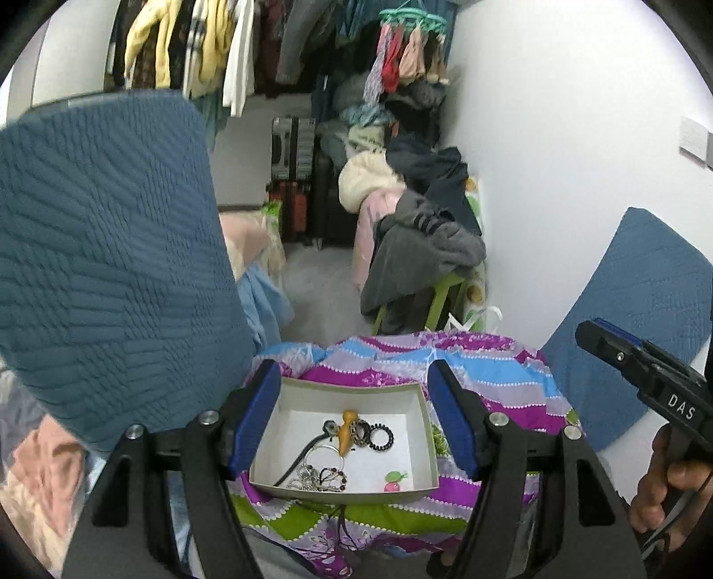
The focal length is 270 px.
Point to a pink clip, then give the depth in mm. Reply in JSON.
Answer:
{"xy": [392, 481], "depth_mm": 363}

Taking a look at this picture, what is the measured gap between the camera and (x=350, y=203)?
1.340 metres

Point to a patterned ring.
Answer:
[359, 439]

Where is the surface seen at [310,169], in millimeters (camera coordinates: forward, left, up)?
(1517, 252, 744)

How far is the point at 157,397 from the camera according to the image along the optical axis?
20.2 centimetres

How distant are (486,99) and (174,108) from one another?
1.269m

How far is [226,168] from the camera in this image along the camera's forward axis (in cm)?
192.9

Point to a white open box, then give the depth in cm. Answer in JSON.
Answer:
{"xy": [419, 403], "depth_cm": 40.7}

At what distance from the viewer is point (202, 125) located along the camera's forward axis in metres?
0.268

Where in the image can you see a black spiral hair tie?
(381, 439)

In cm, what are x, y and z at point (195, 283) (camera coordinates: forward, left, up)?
(30.0, 19.4, 1.3)

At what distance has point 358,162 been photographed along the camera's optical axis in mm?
1311

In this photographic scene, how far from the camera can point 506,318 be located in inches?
36.02

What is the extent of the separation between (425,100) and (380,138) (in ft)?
1.237

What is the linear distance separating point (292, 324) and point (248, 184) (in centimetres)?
145.7

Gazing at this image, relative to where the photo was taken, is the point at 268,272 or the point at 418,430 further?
the point at 268,272

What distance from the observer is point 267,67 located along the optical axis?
3.598 ft

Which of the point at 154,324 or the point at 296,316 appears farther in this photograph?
the point at 296,316

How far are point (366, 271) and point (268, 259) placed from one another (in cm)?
60.2

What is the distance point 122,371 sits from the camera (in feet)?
0.524

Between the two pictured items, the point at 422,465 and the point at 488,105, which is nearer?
the point at 422,465
